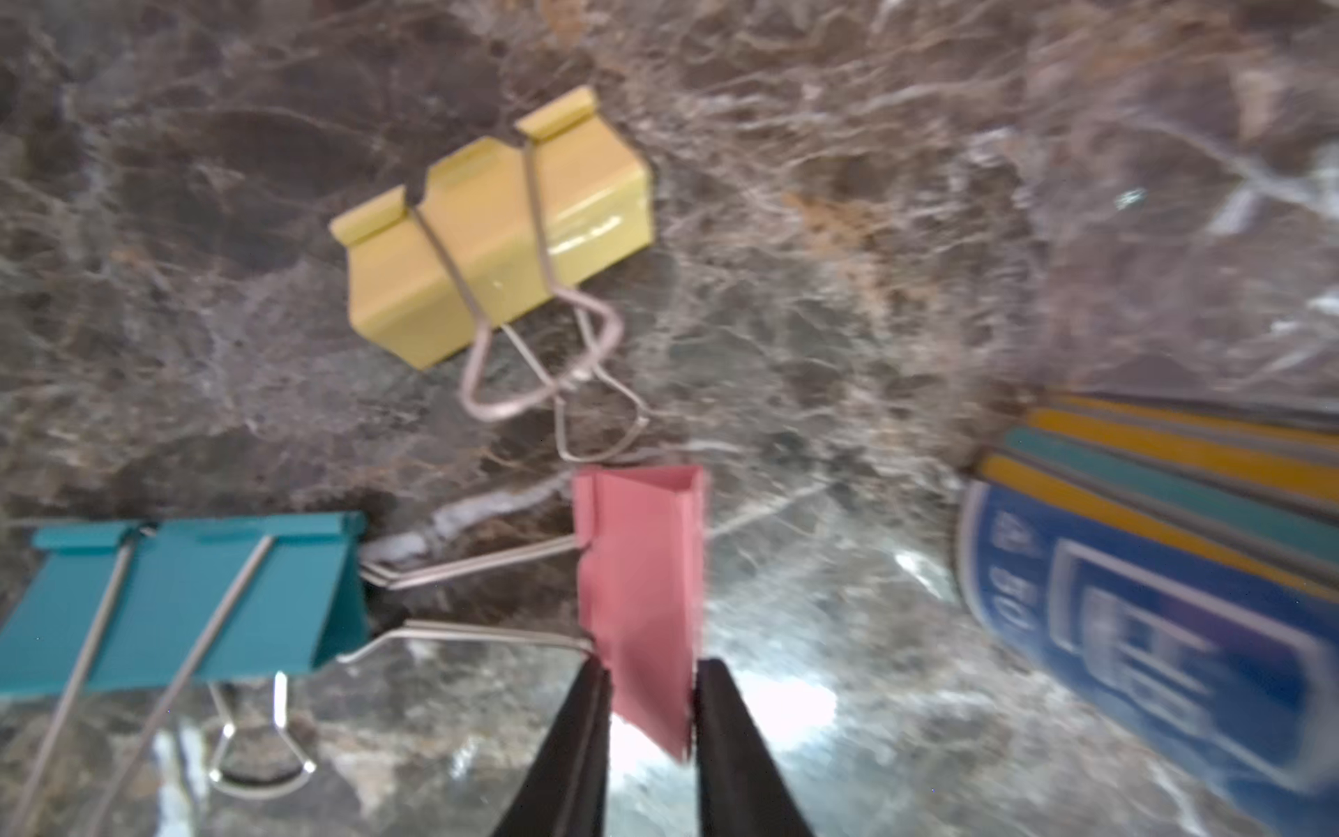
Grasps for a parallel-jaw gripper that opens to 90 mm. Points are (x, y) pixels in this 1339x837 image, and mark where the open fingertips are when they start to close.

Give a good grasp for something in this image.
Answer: [[321, 349], [680, 130]]

